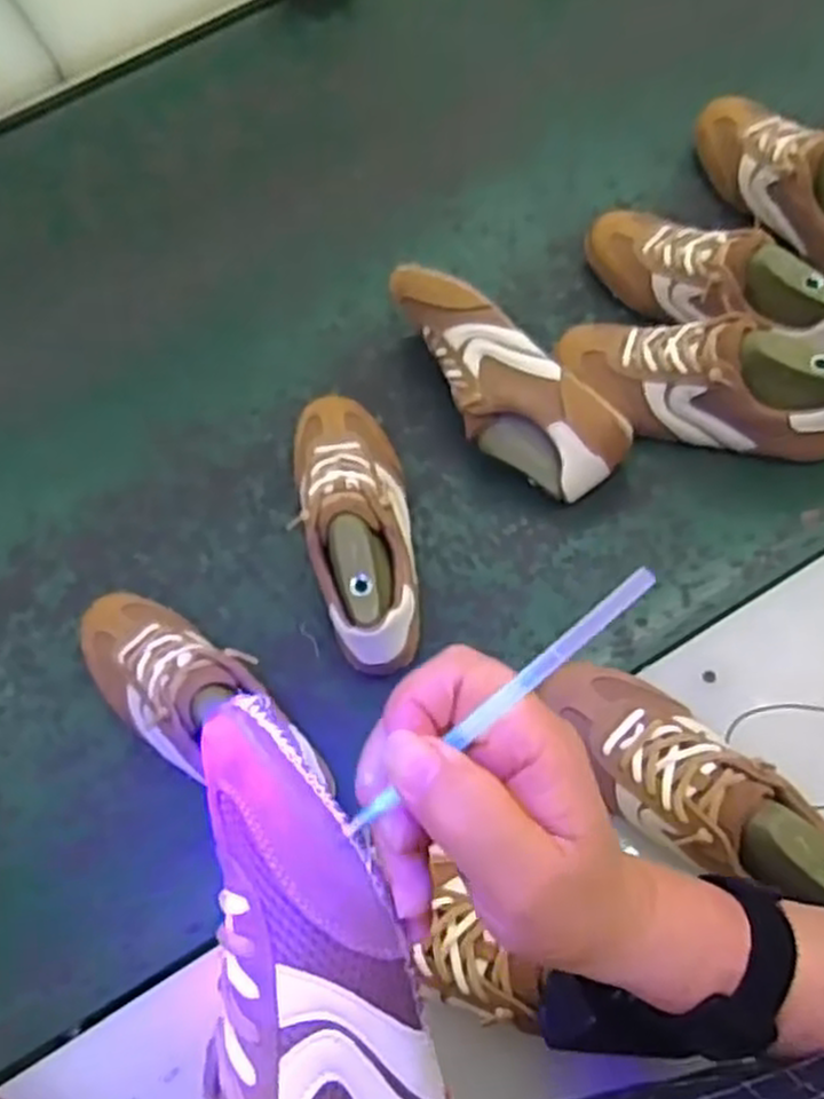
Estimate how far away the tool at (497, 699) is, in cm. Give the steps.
Opposite edges: (350, 834), (653, 572)
Real size across the line of sight ≈ 12.2 cm
Apparent size = sqrt((653 - 350)^2 + (834 - 572)^2) = 401 px
Focal length ≈ 870 px
Depth = focal length * real size / apparent size = 870 * 12.2 / 401 = 26.5 cm
